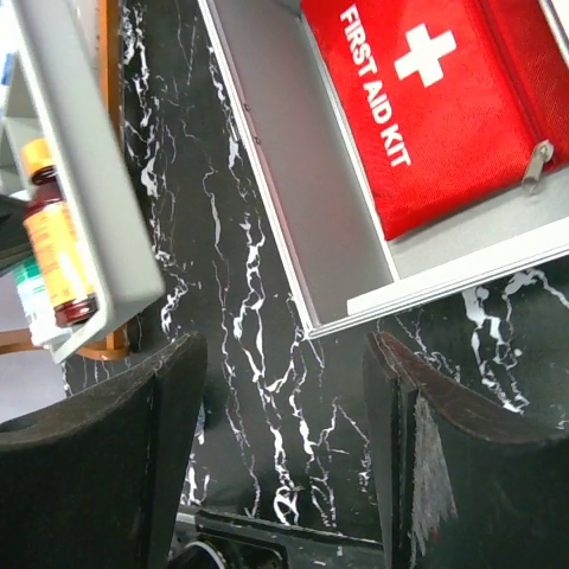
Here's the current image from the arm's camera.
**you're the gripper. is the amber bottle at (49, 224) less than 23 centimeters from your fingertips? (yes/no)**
Yes.

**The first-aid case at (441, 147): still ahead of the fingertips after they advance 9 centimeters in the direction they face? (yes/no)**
Yes.

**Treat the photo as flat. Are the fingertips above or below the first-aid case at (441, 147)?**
The fingertips appear below the first-aid case at (441, 147) in the photo.

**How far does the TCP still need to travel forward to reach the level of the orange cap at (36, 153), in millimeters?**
Around 130 millimeters to go.

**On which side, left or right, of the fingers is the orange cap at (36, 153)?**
I'd say left.

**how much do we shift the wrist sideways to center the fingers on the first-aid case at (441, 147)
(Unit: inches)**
3.6 inches right.

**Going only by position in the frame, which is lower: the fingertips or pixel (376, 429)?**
In the frame, pixel (376, 429) appears lower than the fingertips.

